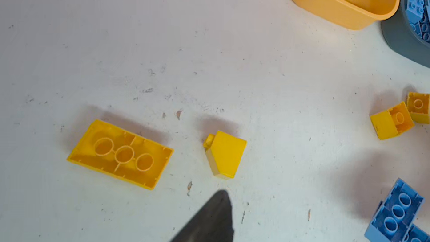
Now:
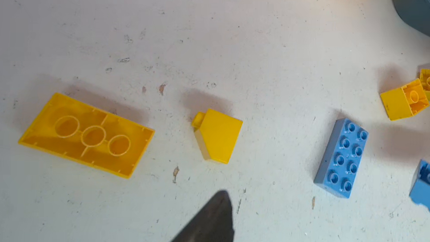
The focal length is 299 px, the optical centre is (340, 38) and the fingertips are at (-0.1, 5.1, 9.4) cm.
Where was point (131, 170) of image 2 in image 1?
[154, 183]
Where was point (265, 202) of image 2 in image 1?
[266, 214]
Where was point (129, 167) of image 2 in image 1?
[152, 180]
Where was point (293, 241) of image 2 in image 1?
out of view
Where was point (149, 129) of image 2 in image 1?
[168, 148]
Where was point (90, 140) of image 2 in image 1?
[122, 157]
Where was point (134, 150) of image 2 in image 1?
[157, 167]
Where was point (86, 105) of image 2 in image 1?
[118, 128]
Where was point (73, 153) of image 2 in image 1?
[108, 168]
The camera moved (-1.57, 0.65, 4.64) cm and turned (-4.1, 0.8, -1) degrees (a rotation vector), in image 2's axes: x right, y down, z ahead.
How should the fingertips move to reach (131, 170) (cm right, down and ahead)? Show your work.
Same point in image 1: (154, 183)
Lens distortion: small
Corrected for the turn = (154, 183) rotated by (4.1, -0.8, 1) degrees = (152, 155)
Disparity in x = 152 − 131 = 21 px
Pixels from centre = 152 − 340 = -188 px
Depth = (focal length × move right − pixels from centre × move ahead) / disparity = (299 × (-1.57) − (-188) × 4.64) / 21 = (-469.43 − (-872.32)) / 21 = 402.89 / 21 = 19.2 cm
Right of the camera ≈ -13.4 cm
Down from the camera ≈ 7.9 cm
From the fingertips = (right, down, depth) − fingertips = (-13.4, 7.9, 19.2) − (-0.1, 5.1, 9.4) = (-13.3, 2.8, 9.8) cm
Between the fingers? no
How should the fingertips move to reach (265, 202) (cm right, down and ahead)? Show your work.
Same point in image 1: (266, 214)
Lens distortion: small, but non-square pixels can throw off triangulation
Depth by eye ≈ 26.0 cm
Right of the camera ≈ -6.5 cm
Down from the camera ≈ 13.3 cm
From the fingertips = (right, down, depth) − fingertips = (-6.5, 13.3, 26.0) − (-0.1, 5.1, 9.4) = (-6.4, 8.2, 16.6) cm
Between the fingers? no
